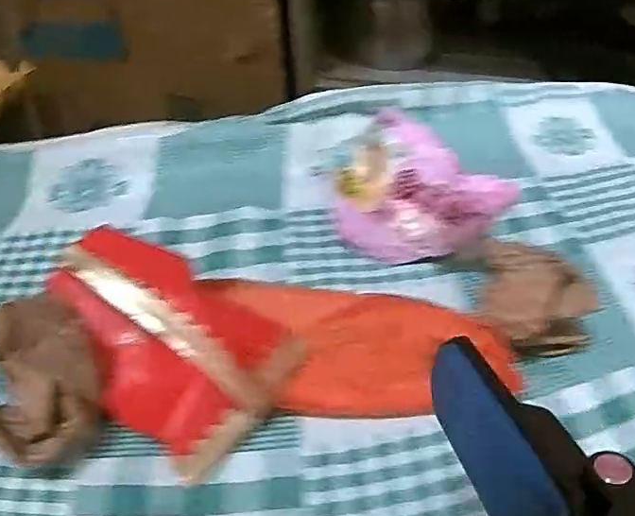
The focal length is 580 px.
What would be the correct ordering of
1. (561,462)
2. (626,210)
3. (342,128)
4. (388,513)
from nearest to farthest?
(561,462) < (388,513) < (626,210) < (342,128)

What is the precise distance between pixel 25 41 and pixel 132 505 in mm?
681

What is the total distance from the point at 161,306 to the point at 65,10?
0.592 metres

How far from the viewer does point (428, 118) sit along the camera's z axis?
1.277 feet

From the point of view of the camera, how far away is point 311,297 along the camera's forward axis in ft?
0.828

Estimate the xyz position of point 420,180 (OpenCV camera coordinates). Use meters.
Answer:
(0.047, -0.034, 0.262)

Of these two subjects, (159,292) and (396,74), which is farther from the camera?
(396,74)

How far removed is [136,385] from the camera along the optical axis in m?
0.199

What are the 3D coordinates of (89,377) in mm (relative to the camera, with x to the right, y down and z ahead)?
(-78, 44, 191)

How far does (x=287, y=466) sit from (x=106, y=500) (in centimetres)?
6.4

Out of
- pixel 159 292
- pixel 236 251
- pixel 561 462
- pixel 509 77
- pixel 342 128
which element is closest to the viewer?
pixel 561 462

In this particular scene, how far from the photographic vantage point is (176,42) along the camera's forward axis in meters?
0.633

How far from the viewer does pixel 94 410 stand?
0.637 feet

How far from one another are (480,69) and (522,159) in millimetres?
540

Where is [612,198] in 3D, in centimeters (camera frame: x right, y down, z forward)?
(18.3, -3.0, 32.5)

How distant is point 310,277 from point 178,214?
9.0 cm

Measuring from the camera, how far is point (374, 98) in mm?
381

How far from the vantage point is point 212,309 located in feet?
0.706

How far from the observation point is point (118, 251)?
220 mm

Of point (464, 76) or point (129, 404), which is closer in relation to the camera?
point (129, 404)

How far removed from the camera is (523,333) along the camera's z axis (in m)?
0.215

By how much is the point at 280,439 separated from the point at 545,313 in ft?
0.356

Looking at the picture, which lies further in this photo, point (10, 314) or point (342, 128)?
point (342, 128)
